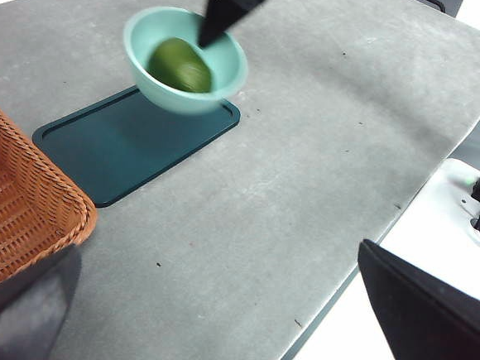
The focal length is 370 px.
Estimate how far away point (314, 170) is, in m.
0.53
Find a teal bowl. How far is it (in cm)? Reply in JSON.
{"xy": [153, 25], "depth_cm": 47.4}
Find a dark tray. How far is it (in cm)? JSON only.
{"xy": [118, 142], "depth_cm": 51.9}
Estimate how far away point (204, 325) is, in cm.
37.6
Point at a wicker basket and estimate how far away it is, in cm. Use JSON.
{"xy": [37, 213], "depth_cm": 42.7}
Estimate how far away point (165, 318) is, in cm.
37.6
